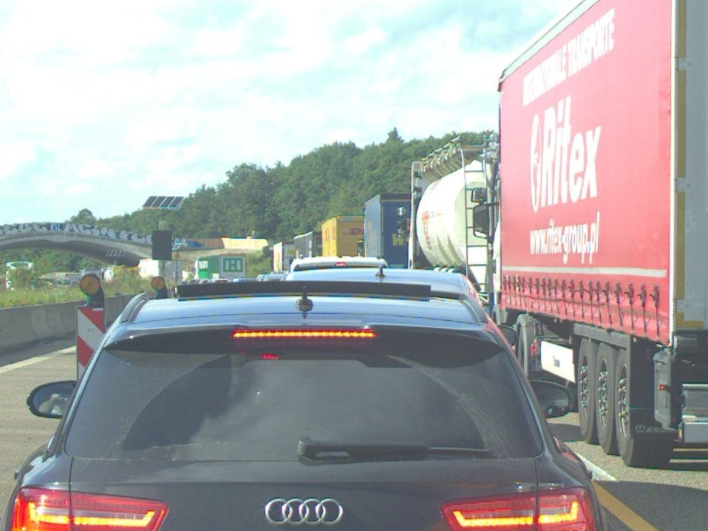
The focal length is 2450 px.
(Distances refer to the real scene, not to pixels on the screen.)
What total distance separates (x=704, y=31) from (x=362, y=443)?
9886mm

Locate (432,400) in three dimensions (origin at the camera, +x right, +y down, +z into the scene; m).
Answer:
(0.21, 0.36, 6.54)

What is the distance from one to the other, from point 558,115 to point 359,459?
61.1ft

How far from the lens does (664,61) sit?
17905 mm

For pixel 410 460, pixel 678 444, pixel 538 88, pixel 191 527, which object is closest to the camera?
pixel 191 527

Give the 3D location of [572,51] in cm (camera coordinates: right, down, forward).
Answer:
(215, -209, 2415)

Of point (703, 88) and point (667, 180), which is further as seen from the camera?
point (667, 180)

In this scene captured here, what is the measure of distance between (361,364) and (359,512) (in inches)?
24.0

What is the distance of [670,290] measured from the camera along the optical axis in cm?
1732

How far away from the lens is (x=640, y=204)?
19096 mm

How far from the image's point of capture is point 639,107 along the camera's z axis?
18.8 metres

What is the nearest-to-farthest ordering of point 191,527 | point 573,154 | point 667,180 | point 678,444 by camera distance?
point 191,527, point 667,180, point 678,444, point 573,154

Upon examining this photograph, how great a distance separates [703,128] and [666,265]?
1.45 m

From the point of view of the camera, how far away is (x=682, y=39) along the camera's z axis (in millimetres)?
16717

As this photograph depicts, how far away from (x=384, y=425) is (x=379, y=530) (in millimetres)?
298

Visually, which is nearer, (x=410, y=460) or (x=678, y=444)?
(x=410, y=460)

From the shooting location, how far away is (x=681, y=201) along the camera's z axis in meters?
16.6

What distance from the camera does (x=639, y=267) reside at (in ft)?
62.3

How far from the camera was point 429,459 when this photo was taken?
692 cm

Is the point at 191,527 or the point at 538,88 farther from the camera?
the point at 538,88

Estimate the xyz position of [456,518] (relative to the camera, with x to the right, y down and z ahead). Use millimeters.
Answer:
(268, 661, 6429)

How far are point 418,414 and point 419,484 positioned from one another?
225mm

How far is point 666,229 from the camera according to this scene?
1761 centimetres
